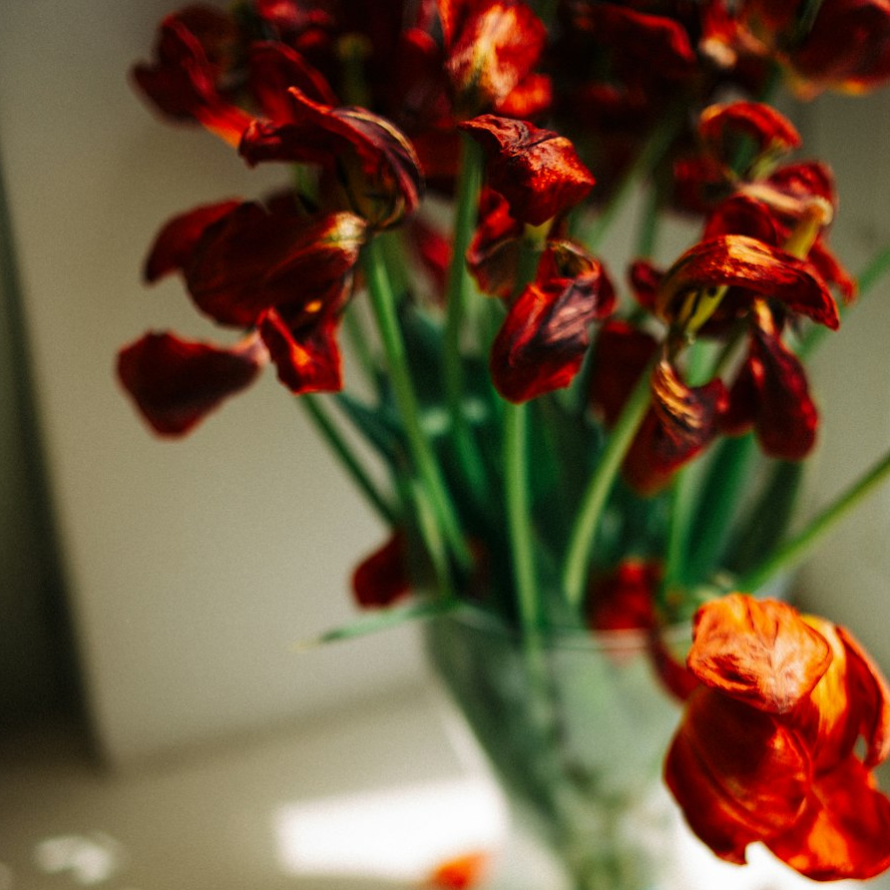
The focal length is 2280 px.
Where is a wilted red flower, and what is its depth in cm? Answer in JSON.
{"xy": [784, 742], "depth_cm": 66.5}
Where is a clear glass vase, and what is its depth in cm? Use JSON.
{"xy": [572, 810], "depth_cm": 86.2}
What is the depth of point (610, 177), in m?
0.845
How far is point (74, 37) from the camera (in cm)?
85.8
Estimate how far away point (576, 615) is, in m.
0.805
